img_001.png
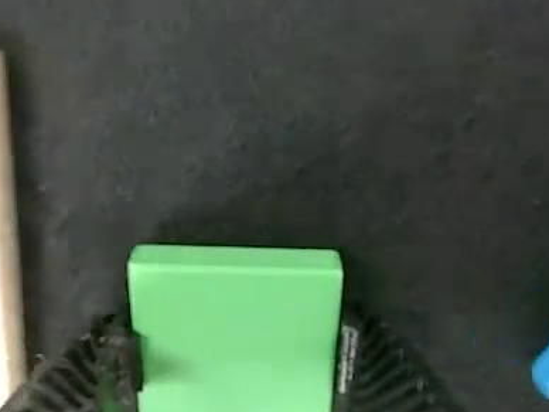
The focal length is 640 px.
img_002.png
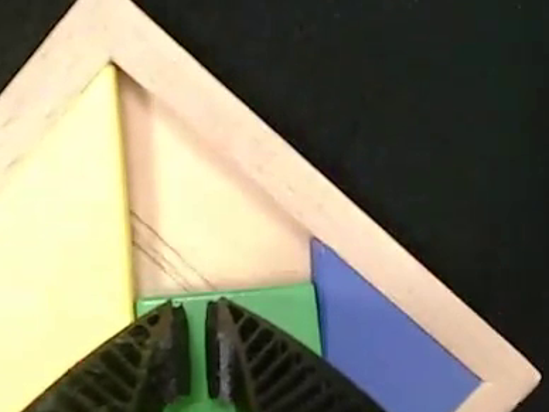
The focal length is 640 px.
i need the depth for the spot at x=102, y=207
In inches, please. 4.7 inches
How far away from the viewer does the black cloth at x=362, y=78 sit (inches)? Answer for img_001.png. 4.3 inches
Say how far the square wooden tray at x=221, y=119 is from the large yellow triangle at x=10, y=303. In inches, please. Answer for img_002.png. 2.1 inches
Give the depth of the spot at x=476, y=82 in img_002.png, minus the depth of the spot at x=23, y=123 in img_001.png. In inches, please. 1.0 inches
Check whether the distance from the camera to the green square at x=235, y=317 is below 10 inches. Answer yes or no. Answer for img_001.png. yes
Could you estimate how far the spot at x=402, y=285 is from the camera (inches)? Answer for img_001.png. 4.9 inches
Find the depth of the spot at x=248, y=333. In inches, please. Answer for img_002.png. 4.7 inches
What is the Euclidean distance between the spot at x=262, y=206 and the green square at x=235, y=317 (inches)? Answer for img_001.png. 0.8 inches
